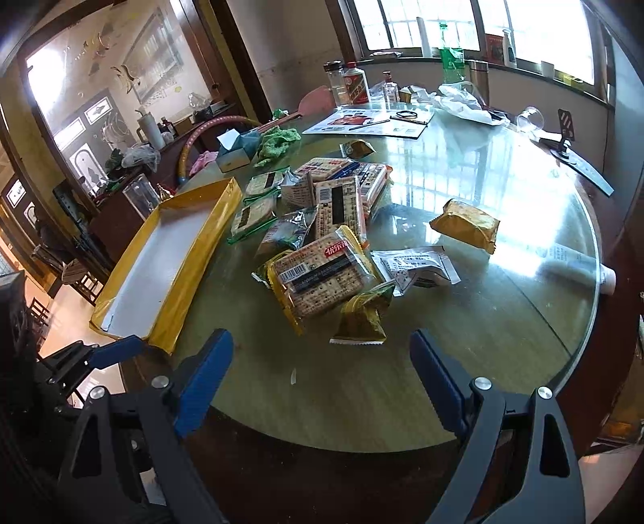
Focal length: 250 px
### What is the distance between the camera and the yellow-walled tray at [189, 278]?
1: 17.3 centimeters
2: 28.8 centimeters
2

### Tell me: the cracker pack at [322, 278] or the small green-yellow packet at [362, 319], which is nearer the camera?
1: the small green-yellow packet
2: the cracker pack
1

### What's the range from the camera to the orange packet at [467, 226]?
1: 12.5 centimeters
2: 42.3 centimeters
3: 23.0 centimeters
3

